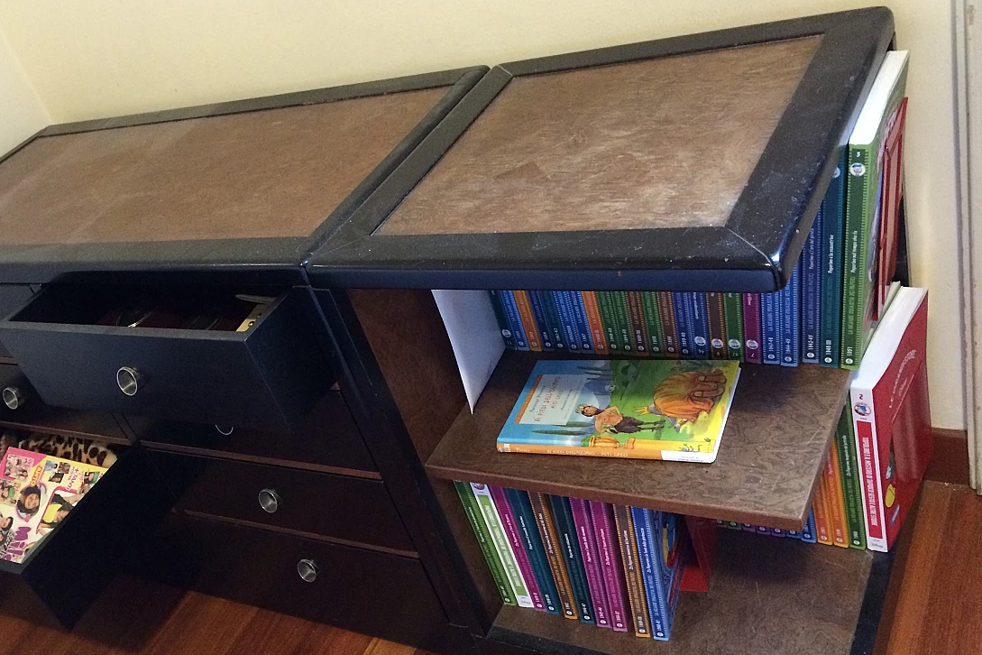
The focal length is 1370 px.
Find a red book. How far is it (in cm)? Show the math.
Position in the image: (894, 418)
Edges: (882, 549), (903, 288)
Size in the image = √((903 - 882)² + (549 - 288)²) = 262 px
True size ≈ 28.2 cm
Distance from the camera = focal length × true size / size in the image = 1370 × 28.2 / 262 = 147.5 cm
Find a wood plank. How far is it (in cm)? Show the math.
Position in the image: (706, 490)
Edges: (433, 452), (828, 448)
Size in the image = √((828 - 433)² + (452 - 448)²) = 395 px
True size ≈ 39.3 cm
Distance from the camera = focal length × true size / size in the image = 1370 × 39.3 / 395 = 136.3 cm
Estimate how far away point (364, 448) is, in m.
1.49
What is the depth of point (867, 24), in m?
1.34
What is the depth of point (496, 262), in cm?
121.4
